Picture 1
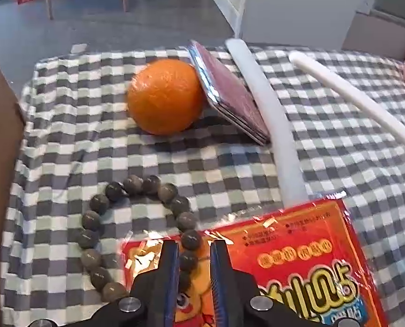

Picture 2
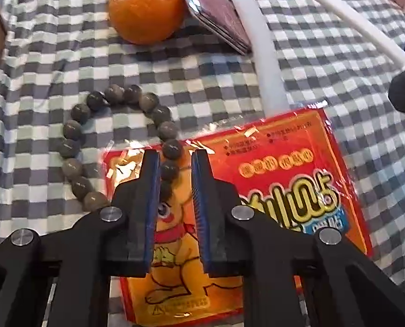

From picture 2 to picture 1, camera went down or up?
up
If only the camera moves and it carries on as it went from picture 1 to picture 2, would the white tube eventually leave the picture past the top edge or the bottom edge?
the top edge
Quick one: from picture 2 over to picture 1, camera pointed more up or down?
up
